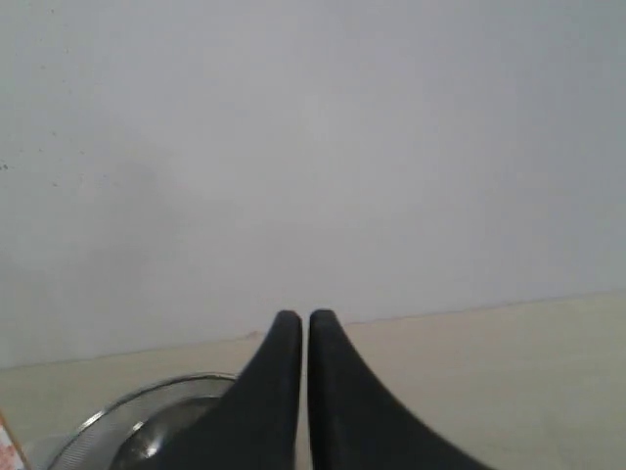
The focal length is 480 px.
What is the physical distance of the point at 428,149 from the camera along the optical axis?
60.5cm

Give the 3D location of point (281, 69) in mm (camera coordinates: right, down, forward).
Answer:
(-38, -179, 593)

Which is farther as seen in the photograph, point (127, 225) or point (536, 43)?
point (127, 225)

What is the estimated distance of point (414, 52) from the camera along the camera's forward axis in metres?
0.57

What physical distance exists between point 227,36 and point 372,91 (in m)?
0.19

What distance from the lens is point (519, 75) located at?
56.6cm

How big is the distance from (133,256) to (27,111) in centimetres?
23.9

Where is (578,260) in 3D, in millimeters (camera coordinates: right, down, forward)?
(348, 60, 636)

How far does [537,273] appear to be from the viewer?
0.65 m

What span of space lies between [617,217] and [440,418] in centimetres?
33.9

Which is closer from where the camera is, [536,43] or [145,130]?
[536,43]

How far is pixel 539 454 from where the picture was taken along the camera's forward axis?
0.45m

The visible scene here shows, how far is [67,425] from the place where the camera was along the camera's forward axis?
616 mm

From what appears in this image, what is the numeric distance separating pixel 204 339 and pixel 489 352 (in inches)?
16.07

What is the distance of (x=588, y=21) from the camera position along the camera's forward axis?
1.771 feet

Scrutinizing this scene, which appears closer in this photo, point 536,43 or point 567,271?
point 536,43

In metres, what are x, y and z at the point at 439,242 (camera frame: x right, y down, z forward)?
(0.170, 0.036, 0.644)

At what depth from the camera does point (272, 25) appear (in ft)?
1.90

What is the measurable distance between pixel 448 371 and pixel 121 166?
1.647ft

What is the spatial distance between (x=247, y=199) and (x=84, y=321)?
1.120ft

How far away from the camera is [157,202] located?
2.213ft
